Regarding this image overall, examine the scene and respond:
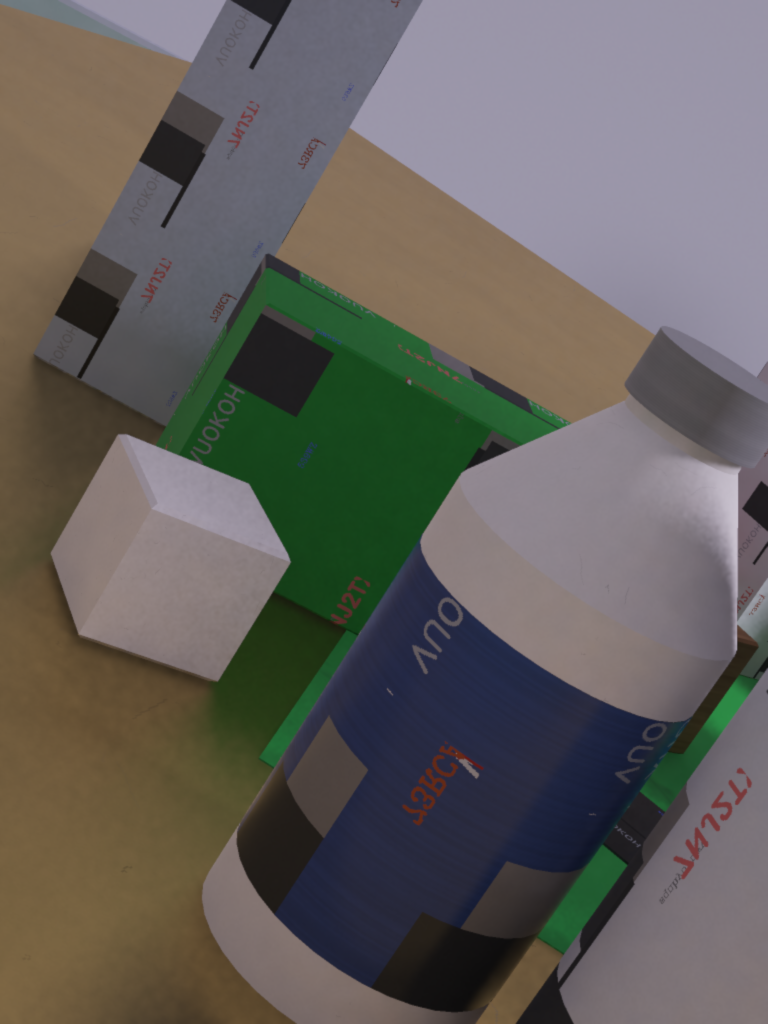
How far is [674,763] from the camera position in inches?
25.07

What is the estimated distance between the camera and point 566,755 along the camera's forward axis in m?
0.358

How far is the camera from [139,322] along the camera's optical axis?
64.1 centimetres

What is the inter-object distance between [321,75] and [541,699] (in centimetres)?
31.9

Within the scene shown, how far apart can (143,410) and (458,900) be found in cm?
31.9

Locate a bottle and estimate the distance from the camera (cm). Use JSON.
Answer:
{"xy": [499, 708], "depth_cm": 35.6}

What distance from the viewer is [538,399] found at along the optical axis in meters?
1.045

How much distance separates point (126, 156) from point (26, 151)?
0.120m

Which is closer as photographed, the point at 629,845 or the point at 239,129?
the point at 629,845

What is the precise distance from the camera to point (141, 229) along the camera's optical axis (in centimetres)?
63.1

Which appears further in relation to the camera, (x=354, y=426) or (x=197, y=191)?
(x=197, y=191)

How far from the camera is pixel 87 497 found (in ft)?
1.638

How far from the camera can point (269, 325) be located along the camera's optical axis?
0.543 metres

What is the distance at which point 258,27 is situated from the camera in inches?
24.02

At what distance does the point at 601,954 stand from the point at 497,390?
0.929 ft

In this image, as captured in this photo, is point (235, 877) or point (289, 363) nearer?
point (235, 877)

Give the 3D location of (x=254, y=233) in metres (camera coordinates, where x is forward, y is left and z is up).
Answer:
(0.632, 0.043, 0.092)

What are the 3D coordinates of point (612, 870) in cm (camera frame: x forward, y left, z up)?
(52.9, -6.3, -9.9)
